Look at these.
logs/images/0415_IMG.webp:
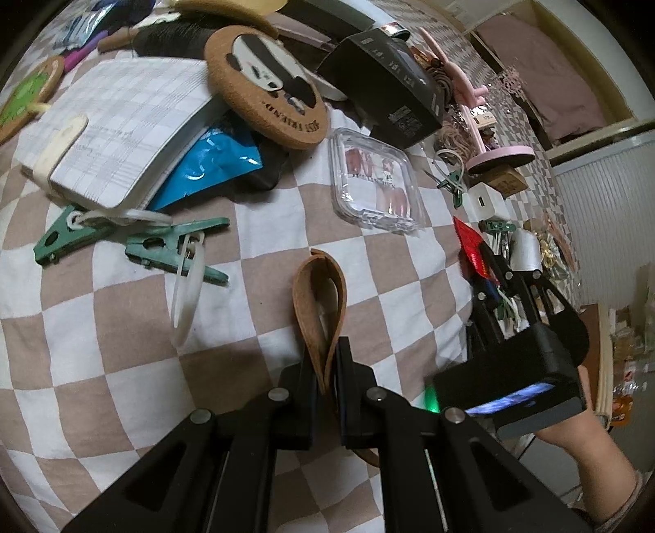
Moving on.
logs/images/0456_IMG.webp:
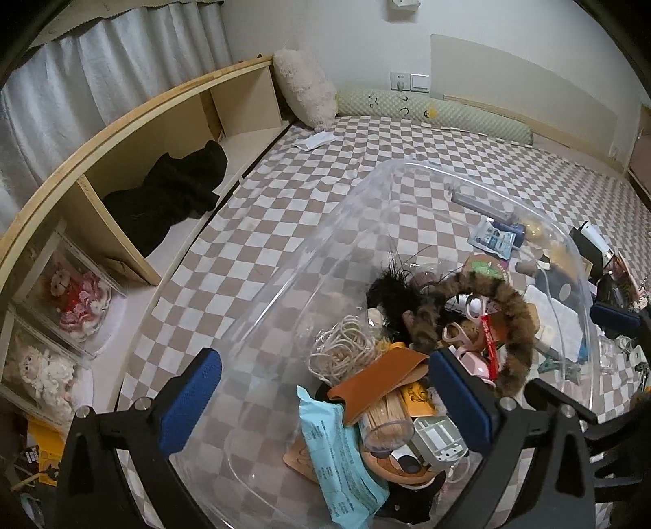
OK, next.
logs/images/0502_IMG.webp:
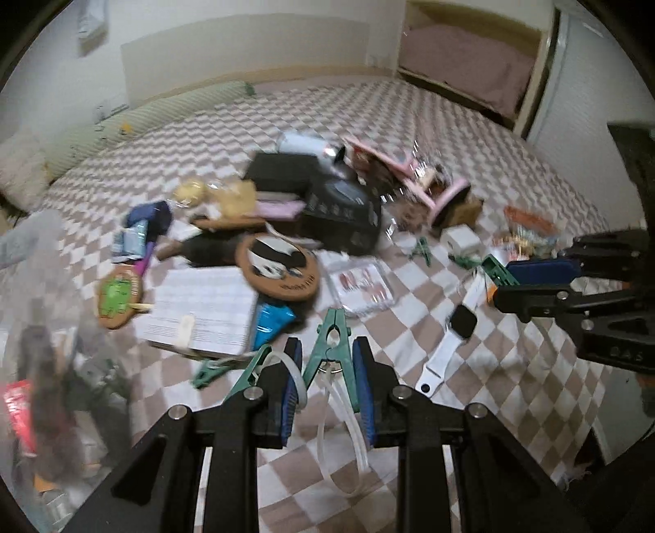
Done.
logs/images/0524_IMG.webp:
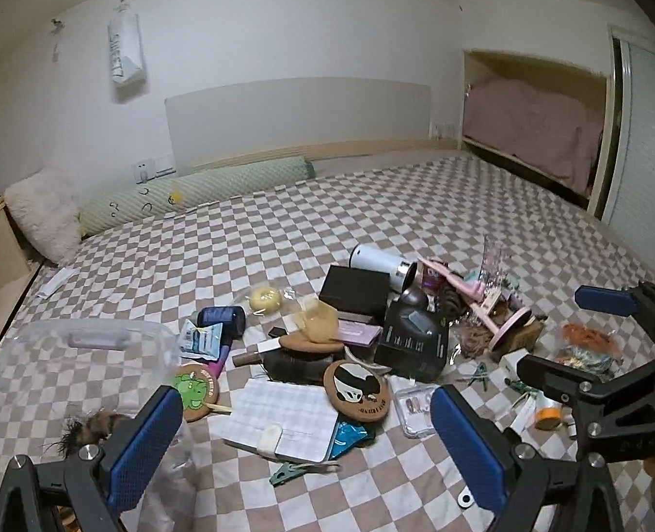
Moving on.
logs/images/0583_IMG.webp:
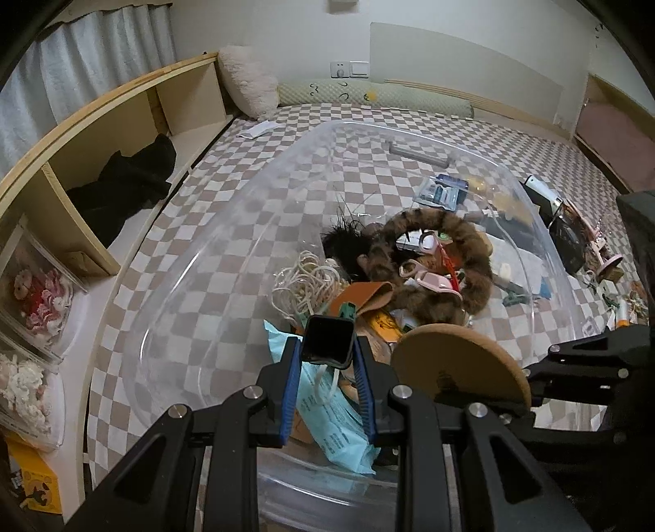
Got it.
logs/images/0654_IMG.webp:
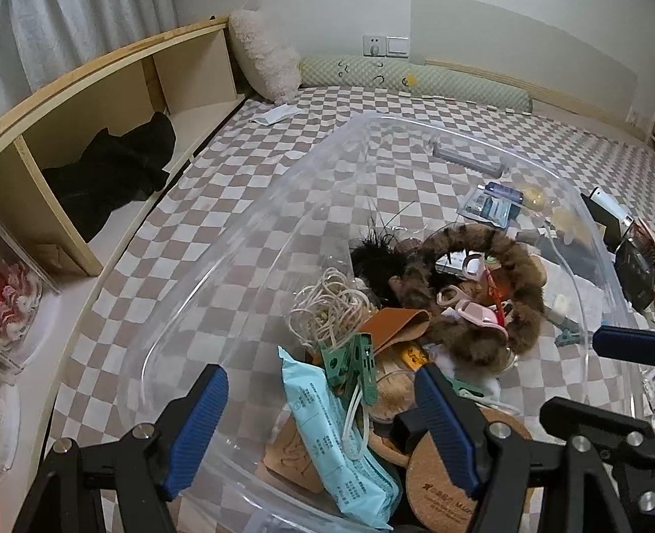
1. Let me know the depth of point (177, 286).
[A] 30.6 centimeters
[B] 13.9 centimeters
B
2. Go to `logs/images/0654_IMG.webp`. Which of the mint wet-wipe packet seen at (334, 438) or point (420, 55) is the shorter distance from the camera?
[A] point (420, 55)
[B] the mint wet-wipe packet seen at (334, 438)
B
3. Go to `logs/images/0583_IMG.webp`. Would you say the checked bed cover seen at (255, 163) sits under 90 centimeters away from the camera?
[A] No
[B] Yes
B
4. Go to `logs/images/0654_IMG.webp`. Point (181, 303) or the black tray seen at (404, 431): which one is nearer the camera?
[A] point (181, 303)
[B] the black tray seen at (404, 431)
A
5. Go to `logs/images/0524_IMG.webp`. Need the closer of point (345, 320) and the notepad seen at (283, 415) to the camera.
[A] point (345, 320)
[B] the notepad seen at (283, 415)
B
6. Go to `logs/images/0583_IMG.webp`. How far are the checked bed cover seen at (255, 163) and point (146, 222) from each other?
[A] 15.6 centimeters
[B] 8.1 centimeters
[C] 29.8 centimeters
C
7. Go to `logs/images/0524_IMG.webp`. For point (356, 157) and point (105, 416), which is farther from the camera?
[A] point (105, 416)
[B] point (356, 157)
B
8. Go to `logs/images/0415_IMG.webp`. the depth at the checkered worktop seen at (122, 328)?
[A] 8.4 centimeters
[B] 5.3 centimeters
A
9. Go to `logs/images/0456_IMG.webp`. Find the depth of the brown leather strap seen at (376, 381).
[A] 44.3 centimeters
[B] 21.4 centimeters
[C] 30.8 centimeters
B
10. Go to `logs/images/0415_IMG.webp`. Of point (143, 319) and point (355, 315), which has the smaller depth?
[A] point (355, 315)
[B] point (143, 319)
B
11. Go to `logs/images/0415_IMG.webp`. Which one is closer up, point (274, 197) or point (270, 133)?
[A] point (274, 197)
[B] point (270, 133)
B
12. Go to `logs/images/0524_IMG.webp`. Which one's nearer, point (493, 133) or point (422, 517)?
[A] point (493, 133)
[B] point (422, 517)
B
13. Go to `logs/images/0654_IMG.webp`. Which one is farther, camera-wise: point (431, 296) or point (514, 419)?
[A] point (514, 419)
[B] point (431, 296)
B
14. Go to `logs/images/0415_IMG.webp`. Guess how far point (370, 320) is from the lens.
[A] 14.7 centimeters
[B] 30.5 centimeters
A
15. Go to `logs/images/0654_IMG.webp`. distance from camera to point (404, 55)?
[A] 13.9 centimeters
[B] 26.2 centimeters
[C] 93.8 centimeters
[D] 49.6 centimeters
C
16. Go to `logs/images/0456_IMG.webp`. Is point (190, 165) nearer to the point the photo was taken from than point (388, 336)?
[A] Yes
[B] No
B
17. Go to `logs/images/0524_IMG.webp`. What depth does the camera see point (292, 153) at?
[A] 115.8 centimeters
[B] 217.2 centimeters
A
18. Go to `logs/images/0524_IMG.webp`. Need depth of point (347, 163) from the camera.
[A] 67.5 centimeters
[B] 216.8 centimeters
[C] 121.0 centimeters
C
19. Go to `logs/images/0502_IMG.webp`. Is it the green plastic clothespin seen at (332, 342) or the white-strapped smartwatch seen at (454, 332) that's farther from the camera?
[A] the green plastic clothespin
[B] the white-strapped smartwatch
B
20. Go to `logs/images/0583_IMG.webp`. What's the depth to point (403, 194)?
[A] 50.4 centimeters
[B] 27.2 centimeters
A
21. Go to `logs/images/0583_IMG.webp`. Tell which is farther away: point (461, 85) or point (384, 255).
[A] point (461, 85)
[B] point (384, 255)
A
